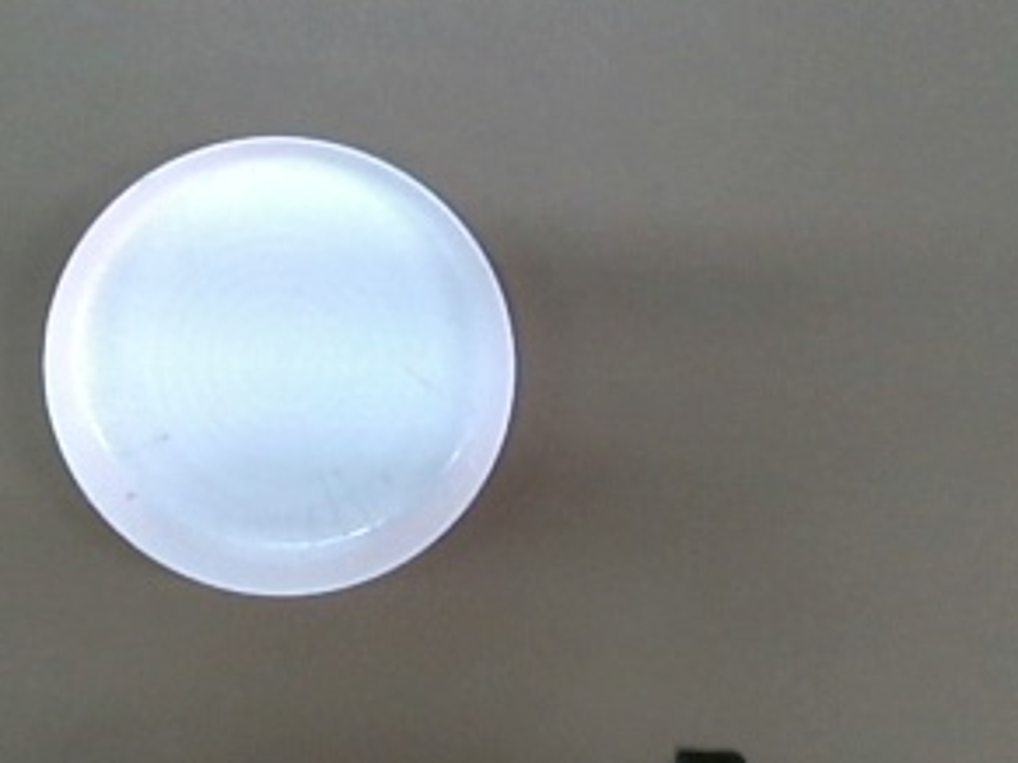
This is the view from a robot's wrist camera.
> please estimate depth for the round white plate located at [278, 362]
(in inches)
21.4 in
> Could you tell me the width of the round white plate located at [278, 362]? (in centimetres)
18.4 cm
